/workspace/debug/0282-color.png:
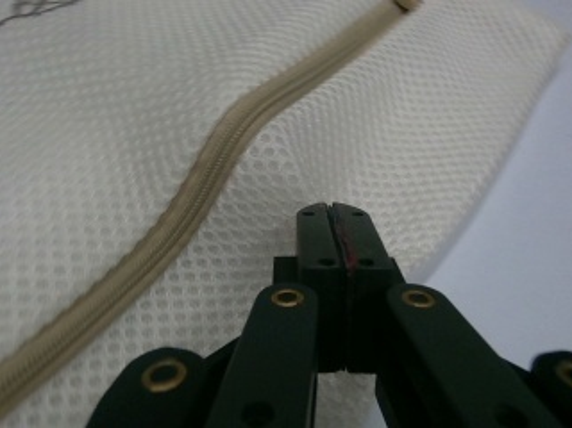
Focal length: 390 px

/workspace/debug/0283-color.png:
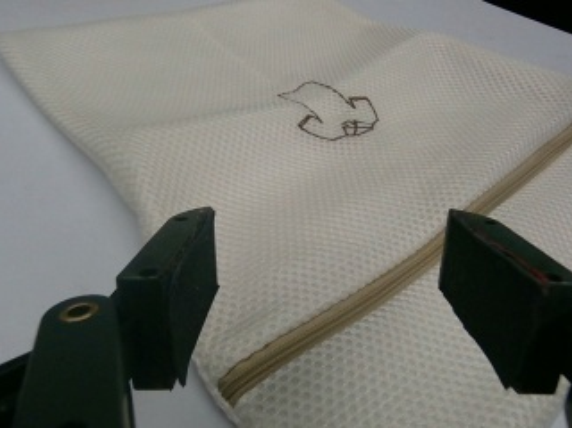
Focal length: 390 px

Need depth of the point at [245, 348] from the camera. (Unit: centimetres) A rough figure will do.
Around 15 cm
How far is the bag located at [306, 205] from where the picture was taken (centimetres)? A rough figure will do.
Around 20 cm
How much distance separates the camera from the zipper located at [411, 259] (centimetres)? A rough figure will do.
Around 18 cm
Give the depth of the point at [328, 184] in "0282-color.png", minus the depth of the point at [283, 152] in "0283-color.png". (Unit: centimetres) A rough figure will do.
-10 cm
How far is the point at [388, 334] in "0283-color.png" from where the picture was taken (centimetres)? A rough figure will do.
Around 16 cm
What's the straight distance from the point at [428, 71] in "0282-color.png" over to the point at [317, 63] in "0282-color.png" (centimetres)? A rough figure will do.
Around 5 cm
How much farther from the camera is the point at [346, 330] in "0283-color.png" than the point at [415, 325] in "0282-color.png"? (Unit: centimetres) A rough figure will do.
10 cm
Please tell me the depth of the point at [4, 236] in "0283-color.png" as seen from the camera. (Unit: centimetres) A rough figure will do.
Around 18 cm
